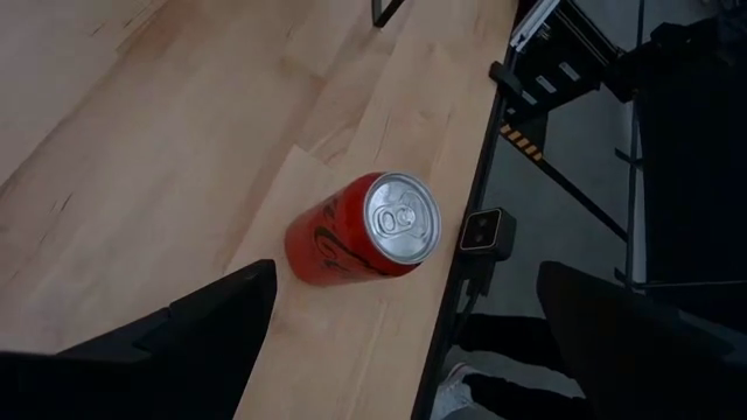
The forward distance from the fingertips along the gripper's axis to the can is 92 millimetres.
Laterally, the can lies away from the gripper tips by 17 millimetres to the left.
